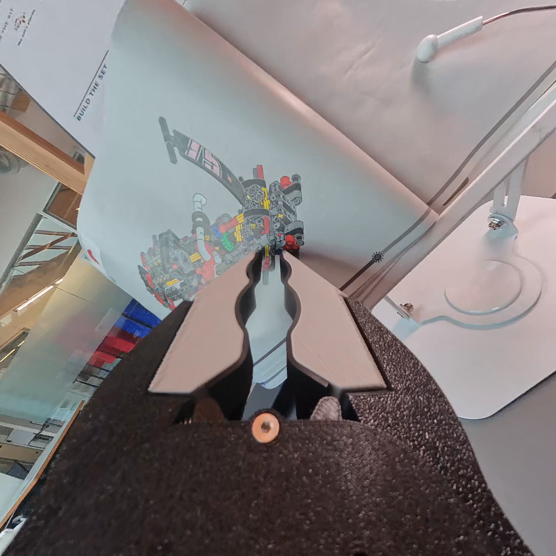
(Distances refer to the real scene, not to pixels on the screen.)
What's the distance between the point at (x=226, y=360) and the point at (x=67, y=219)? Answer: 4355 mm
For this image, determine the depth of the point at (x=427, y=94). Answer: 124 mm
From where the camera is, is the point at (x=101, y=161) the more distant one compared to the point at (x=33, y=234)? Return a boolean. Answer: False
